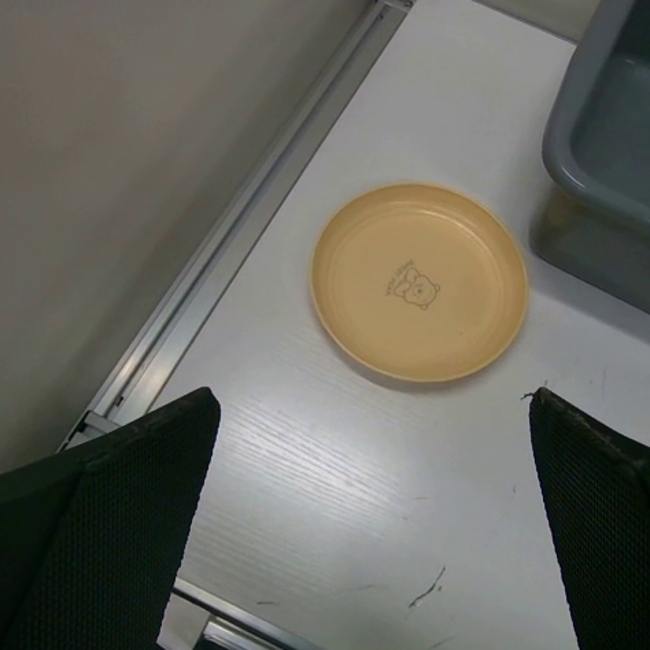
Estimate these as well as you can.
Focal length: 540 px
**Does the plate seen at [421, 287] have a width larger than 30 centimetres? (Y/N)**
N

